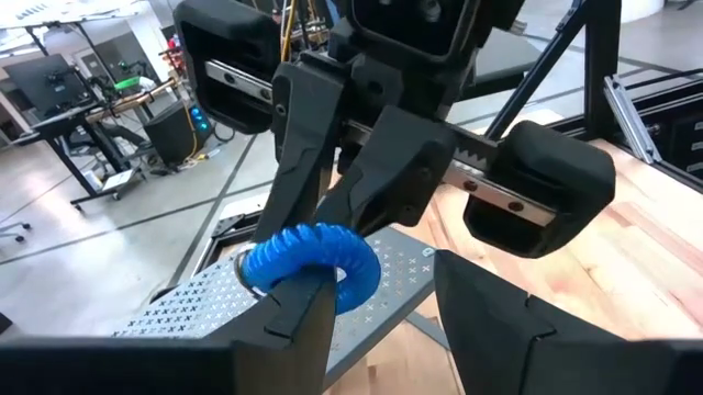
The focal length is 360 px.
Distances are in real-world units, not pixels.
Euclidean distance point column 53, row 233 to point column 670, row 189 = 183 inches
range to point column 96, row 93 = 145 inches
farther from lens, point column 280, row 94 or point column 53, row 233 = Point column 53, row 233
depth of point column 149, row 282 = 90 inches
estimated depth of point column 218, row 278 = 14 inches
